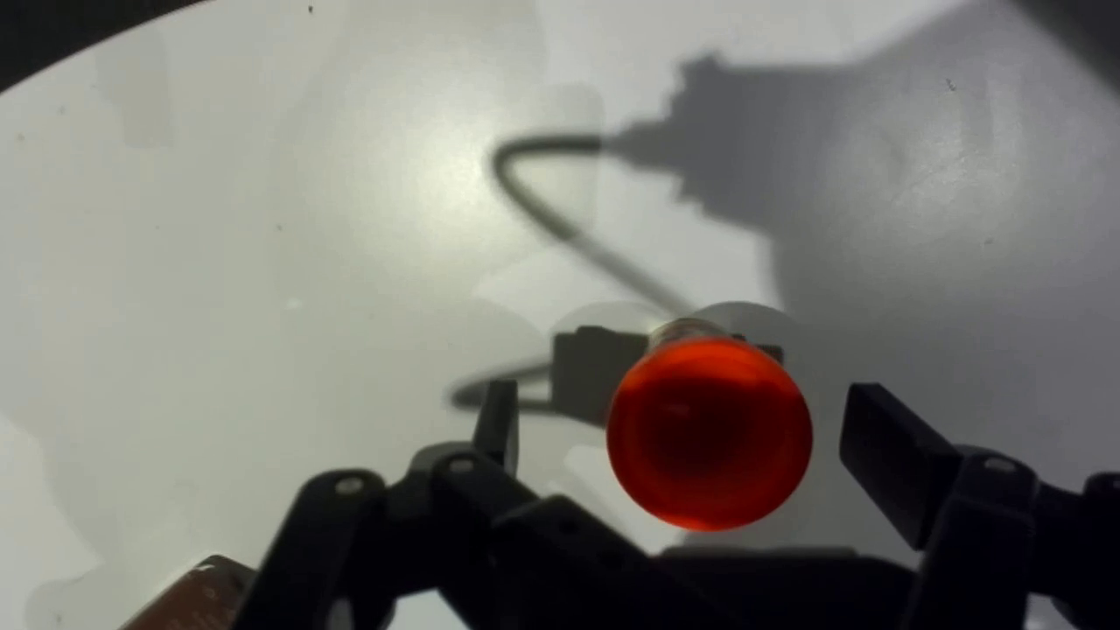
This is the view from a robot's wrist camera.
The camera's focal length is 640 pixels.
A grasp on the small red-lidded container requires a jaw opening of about 5.1 centimeters.
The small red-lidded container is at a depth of 16.5 centimeters.
